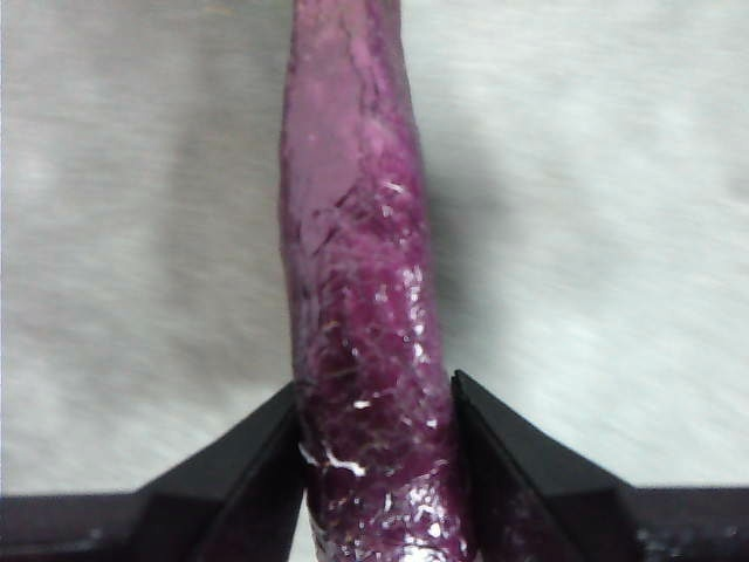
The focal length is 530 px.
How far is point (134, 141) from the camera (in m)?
0.132
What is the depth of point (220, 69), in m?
0.133
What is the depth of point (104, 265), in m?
0.134
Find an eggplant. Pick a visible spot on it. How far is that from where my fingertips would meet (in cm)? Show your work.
Where the fingertips would meet: pixel (383, 389), depth ≈ 13.3 cm
Eggplant: pixel (358, 293), depth ≈ 9.1 cm
Forward = object depth - fingertip depth = 9.1 - 13.3 = -4.2 cm
Right of the fingertips ≈ -0.4 cm
Down from the fingertips ≈ -2.5 cm
Straight-line distance = √(forward² + right² + down²) = √((-4.2)² + (-0.4)² + (-2.5)²) = 4.9 cm
